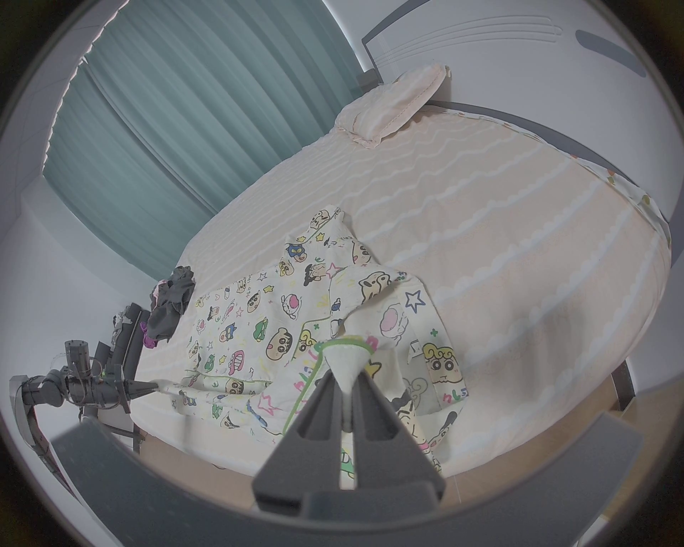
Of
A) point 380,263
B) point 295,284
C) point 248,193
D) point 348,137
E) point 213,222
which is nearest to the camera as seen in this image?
point 380,263

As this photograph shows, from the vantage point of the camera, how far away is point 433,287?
210 millimetres

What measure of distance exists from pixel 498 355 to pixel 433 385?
73 mm

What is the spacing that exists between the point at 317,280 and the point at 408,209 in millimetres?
198

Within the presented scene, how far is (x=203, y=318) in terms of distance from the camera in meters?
0.450

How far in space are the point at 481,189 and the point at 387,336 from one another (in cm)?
28.2

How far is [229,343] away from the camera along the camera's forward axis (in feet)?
1.096

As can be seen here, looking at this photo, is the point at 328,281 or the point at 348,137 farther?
the point at 348,137

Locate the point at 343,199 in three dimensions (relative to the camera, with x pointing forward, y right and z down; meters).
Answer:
(0.416, 0.003, -0.173)

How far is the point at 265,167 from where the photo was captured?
1.347 m

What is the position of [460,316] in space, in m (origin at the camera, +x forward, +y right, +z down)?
(0.180, 0.130, 0.047)

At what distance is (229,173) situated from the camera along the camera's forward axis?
130.4cm

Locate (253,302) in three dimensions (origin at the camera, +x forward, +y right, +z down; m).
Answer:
(0.367, -0.187, 0.062)

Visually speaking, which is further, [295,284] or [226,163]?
[226,163]

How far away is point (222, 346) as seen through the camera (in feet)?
1.114

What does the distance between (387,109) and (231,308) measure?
0.777 meters

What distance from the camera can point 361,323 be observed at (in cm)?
21.4

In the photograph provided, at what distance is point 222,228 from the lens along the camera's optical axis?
35.03 inches

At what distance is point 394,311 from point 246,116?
165.0 cm

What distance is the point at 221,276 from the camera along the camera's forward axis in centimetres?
53.7

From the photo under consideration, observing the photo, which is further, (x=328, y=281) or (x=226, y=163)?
(x=226, y=163)

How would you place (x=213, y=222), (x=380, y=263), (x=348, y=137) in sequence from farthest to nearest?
1. (x=213, y=222)
2. (x=348, y=137)
3. (x=380, y=263)

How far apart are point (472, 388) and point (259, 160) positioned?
1750 mm
